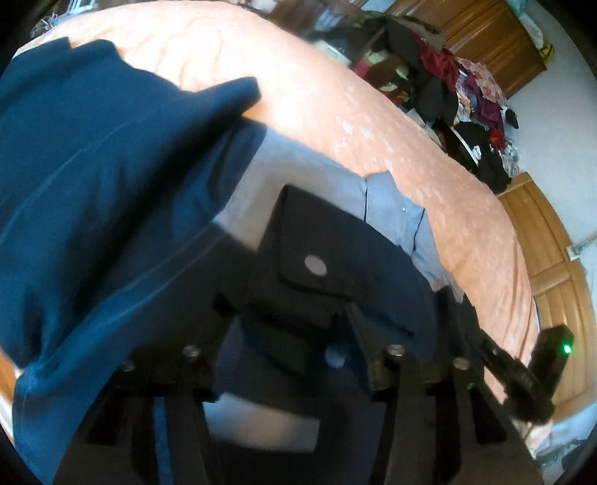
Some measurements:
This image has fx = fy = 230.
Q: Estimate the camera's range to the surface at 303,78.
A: Roughly 39.5 centimeters from the viewpoint.
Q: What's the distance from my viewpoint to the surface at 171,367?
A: Roughly 6.1 centimeters from the viewpoint.
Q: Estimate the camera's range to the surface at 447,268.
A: Depth: 35.4 centimeters.
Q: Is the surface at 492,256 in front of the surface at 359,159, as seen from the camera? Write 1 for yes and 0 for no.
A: 0
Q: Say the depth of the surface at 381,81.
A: Maybe 114.7 centimeters.
